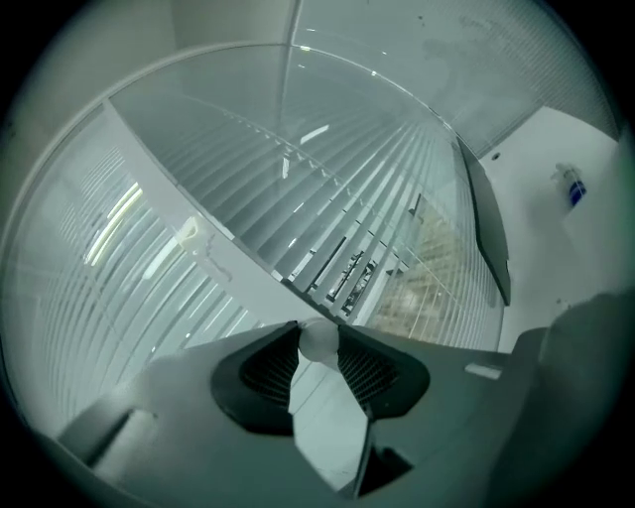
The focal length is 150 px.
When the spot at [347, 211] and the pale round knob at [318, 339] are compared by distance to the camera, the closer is the pale round knob at [318, 339].
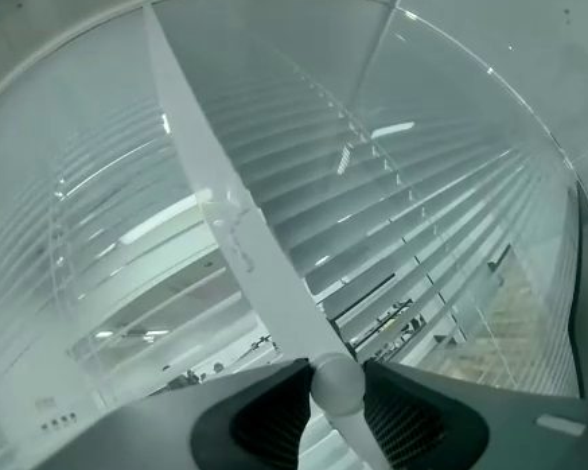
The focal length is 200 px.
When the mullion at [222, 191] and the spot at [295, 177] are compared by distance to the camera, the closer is the mullion at [222, 191].
